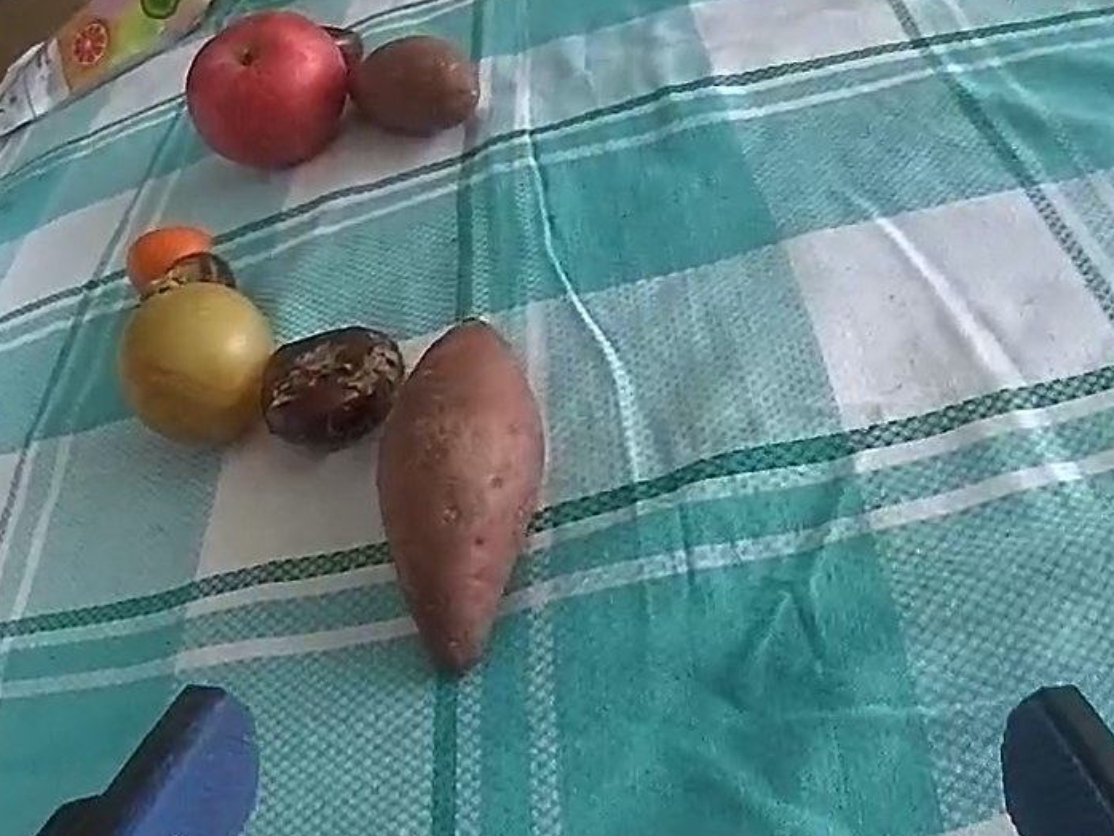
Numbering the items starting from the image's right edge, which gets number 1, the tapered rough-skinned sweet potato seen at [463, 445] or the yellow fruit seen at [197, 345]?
the tapered rough-skinned sweet potato

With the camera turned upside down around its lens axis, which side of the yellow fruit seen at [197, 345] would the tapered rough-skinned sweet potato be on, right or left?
left

